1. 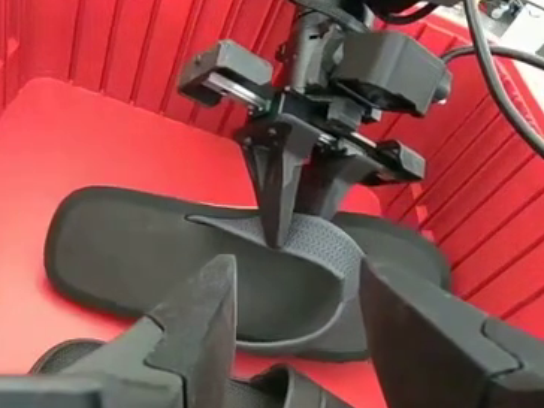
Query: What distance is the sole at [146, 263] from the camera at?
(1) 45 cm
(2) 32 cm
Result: 2
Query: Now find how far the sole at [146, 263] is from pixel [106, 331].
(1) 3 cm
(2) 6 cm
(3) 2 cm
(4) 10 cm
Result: 2
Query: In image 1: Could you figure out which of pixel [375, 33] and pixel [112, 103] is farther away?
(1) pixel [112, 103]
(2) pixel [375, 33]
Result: 1
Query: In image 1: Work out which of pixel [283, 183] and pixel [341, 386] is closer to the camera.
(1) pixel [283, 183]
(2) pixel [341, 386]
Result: 1
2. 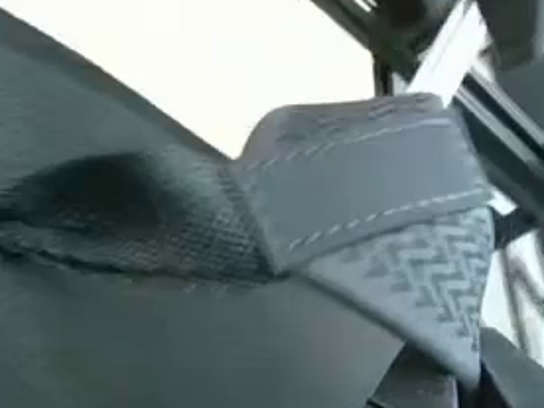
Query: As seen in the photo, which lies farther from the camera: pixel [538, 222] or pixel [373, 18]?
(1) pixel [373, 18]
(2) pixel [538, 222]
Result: 2
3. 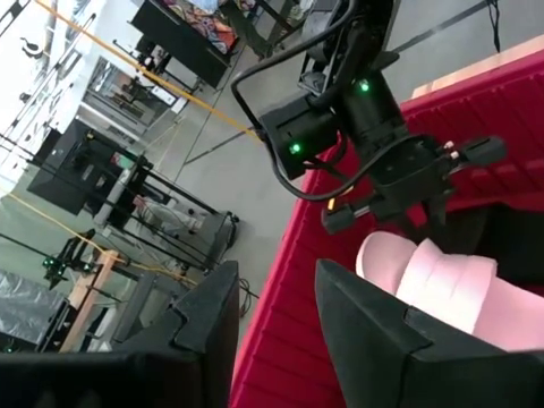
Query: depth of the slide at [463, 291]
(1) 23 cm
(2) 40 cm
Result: 2
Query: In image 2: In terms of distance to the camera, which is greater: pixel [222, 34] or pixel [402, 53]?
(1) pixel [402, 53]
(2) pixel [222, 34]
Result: 1
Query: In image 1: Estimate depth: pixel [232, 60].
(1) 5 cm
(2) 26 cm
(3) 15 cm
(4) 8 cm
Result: 2
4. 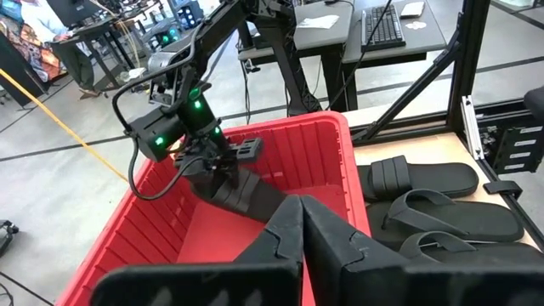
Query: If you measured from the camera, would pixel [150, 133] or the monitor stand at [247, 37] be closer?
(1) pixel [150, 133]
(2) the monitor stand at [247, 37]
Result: 1
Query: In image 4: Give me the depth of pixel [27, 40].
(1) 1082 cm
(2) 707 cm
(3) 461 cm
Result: 3
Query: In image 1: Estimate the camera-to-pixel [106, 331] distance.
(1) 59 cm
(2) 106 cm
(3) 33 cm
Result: 3
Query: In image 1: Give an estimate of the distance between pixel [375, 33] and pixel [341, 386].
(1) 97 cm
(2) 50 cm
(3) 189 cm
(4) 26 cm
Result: 4
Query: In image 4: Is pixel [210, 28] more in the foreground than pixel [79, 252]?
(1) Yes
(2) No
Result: 1
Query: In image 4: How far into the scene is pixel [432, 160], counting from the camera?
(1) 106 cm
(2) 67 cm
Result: 2
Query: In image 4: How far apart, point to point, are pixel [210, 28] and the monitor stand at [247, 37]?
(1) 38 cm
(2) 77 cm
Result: 2
